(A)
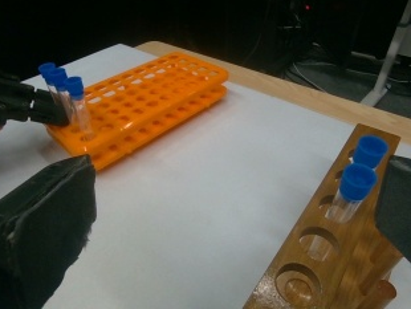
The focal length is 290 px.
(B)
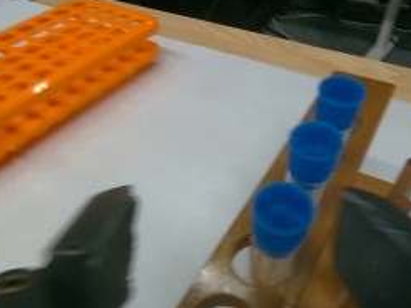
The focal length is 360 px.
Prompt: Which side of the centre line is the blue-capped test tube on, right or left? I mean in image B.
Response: right

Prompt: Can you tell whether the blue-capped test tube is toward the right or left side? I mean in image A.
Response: left

